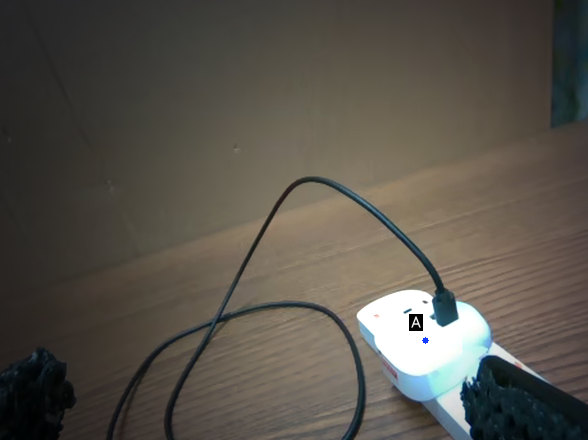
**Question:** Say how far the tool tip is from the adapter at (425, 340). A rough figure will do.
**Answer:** Distance from the claw tips to the adapter at (425, 340) is estimated at 20 cm.

